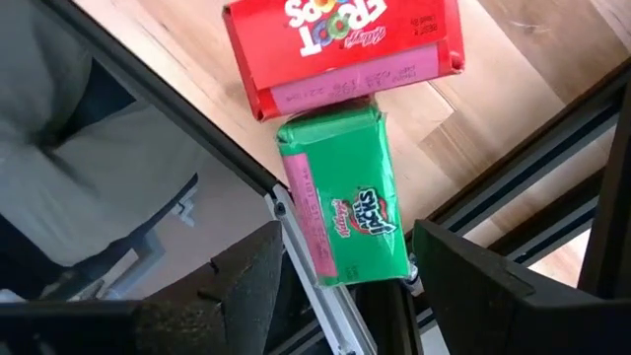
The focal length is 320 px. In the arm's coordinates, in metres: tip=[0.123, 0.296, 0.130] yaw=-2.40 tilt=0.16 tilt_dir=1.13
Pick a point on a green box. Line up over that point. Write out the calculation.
Green box: at (347, 201)
Where the gripper would land: (356, 203)
Gap right in the picture: about -0.004 m
Gap up in the picture: about 0.001 m
Picture right, in the arm's axes = (cos(yaw), sin(yaw)) = (cos(-2.40), sin(-2.40)) = (-0.737, -0.675)
Picture up, in the arm's axes = (-sin(yaw), cos(yaw)) = (0.675, -0.737)
Move = gap right * picture right + gap up * picture up = -0.004 * (-0.737, -0.675) + 0.001 * (0.675, -0.737) = (0.004, 0.002) m
New position = tip + move = (0.123, 0.296) + (0.004, 0.002) = (0.127, 0.298) m
Length of the move = sqrt(0.004^2 + 0.002^2) = 0.004 m
Lined up before moving (within 0.02 m)? 0.004 < 0.02, so yes
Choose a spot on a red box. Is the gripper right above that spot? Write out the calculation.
Red box: at (339, 44)
Where the gripper would land: (356, 203)
Gap right in the picture: about -0.008 m
Gap up in the picture: about 0.058 m
Picture right, in the arm's axes = (cos(yaw), sin(yaw)) = (cos(-2.40), sin(-2.40)) = (-0.737, -0.675)
Picture up, in the arm's axes = (-sin(yaw), cos(yaw)) = (0.675, -0.737)
Move = gap right * picture right + gap up * picture up = -0.008 * (-0.737, -0.675) + 0.058 * (0.675, -0.737) = (0.045, -0.037) m
New position = tip + move = (0.123, 0.296) + (0.045, -0.037) = (0.168, 0.259) m
Length of the move = sqrt(0.045^2 + (-0.037)^2) = 0.058 m
Lined up (within 0.02 m)? 0.058 >= 0.02, so no
